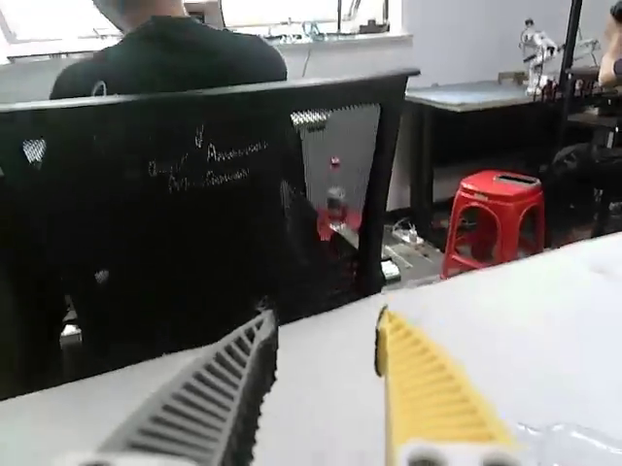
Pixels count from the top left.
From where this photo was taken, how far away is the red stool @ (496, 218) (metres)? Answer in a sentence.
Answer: The red stool @ (496, 218) sits about 1.589 m away.
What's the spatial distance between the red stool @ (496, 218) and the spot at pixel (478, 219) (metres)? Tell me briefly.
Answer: Somewhere around 0.121 m.
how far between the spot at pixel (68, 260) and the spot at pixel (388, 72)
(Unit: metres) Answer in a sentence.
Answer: I'd say 0.444 m.
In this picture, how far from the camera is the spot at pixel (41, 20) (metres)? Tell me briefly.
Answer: 1.522 m or so.
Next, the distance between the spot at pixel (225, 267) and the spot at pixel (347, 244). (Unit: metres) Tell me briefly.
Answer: Just about 0.174 m.
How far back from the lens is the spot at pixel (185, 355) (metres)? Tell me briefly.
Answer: 0.411 m.
